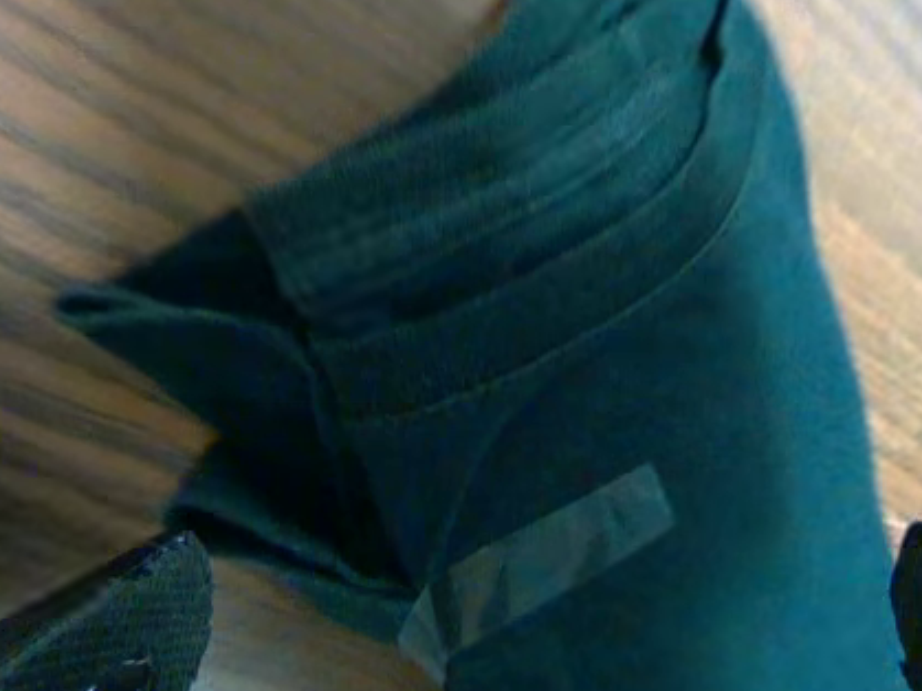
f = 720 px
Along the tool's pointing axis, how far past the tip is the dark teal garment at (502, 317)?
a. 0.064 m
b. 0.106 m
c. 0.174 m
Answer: a
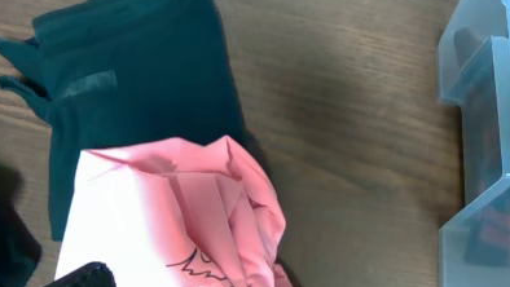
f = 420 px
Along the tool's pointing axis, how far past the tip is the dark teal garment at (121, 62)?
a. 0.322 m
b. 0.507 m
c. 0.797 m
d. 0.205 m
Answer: d
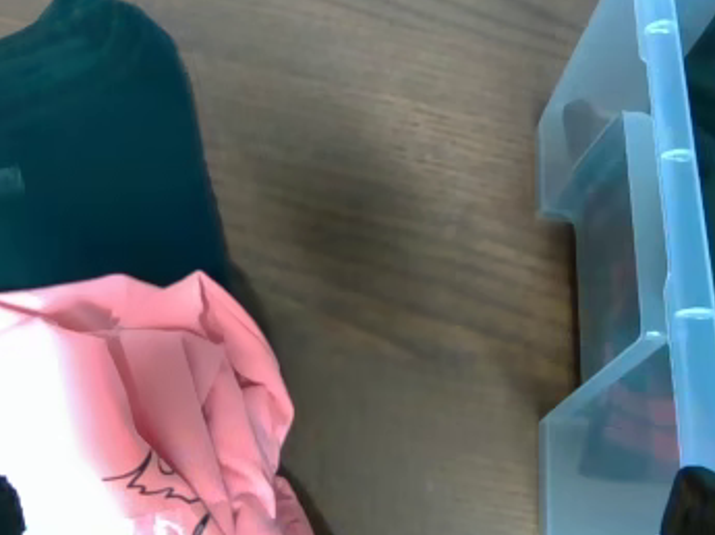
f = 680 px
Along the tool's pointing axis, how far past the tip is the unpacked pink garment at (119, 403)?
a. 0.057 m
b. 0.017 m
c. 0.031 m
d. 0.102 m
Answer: d
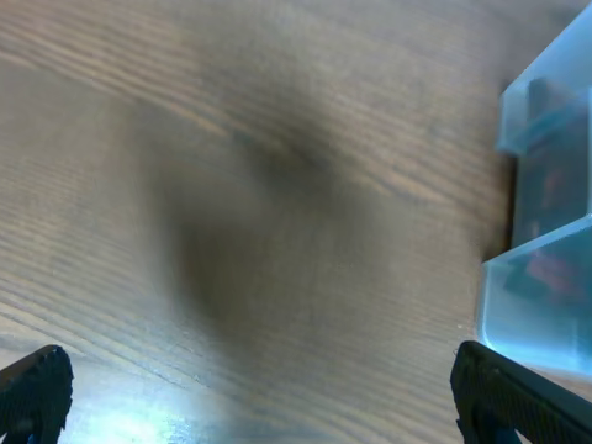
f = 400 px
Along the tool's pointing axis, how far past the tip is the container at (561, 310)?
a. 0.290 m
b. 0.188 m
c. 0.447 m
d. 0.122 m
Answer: d
